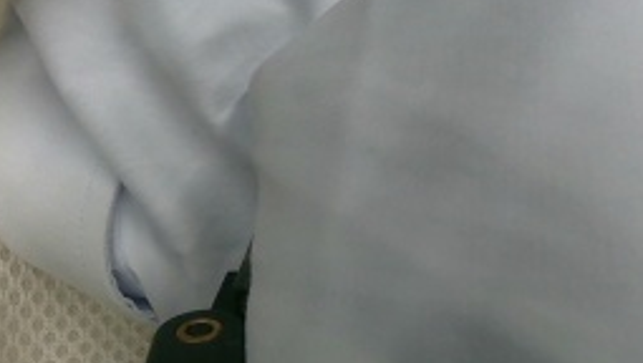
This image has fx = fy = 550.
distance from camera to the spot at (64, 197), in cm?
10.2
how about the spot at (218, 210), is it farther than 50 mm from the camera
Yes
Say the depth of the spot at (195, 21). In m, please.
0.100
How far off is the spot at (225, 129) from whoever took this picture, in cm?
9.8
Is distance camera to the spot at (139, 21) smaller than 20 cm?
Yes
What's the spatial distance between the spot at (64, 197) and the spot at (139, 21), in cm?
3.4
